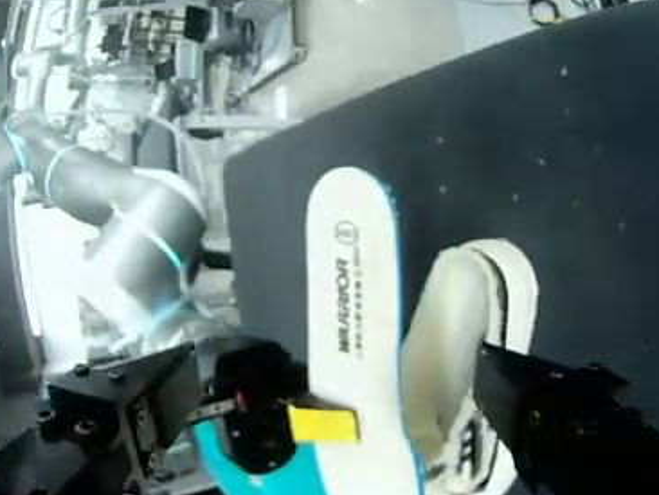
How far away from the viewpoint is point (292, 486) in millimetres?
398

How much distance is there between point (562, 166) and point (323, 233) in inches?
6.78

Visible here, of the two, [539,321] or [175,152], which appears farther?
[175,152]

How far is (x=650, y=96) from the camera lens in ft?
0.520

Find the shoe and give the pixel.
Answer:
(469, 380)

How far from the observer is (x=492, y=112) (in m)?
0.263

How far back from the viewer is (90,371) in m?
0.073

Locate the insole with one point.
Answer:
[361, 317]

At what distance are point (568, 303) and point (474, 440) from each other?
11.6 centimetres

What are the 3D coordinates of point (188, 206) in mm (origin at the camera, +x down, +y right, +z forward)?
(-42, -150, 382)

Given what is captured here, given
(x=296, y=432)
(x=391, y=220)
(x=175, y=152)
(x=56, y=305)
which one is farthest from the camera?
(x=56, y=305)

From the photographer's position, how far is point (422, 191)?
33.6 cm

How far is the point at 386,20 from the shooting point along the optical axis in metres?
1.254

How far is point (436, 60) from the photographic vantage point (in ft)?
3.615

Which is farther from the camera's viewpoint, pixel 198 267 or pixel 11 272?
pixel 11 272

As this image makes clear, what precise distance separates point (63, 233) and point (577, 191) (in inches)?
195.06

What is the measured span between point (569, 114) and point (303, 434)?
268 millimetres

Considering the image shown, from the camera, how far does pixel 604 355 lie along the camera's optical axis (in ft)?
0.686

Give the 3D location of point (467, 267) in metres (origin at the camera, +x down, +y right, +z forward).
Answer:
(0.015, 0.095, 0.251)
